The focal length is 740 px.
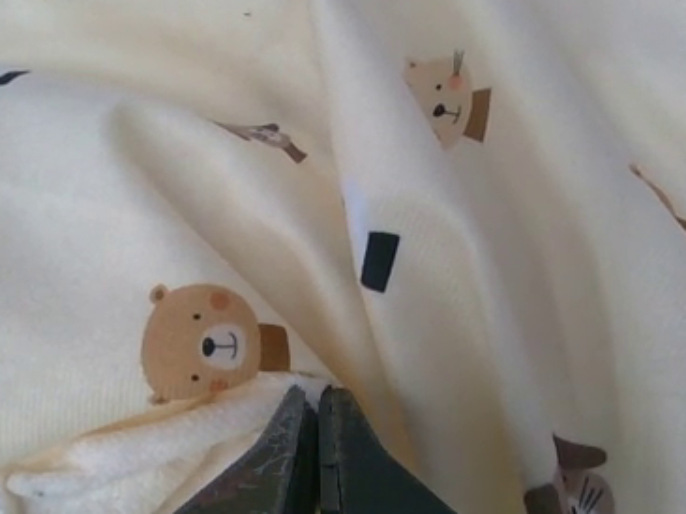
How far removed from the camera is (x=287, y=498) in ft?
0.28

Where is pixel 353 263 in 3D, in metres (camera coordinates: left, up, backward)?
(-0.002, -0.002, -0.160)

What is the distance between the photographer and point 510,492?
0.461 feet

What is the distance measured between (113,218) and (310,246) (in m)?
0.04

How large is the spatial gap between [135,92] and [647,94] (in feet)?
0.40

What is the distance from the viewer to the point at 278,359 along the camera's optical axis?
145 mm

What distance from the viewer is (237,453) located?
140 mm

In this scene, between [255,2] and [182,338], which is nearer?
[182,338]

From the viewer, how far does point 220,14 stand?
0.630ft

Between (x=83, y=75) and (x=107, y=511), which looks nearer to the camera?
(x=107, y=511)

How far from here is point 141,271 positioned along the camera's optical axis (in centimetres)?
15.4

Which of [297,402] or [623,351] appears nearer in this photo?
[297,402]

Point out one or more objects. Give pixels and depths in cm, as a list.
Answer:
- cushion (531, 126): 17.3 cm

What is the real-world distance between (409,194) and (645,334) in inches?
2.23

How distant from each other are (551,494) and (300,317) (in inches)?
2.42

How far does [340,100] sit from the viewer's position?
6.41 inches

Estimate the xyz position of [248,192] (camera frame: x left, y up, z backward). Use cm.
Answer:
(2.1, 1.4, -16.6)

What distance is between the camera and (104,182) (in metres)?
0.17
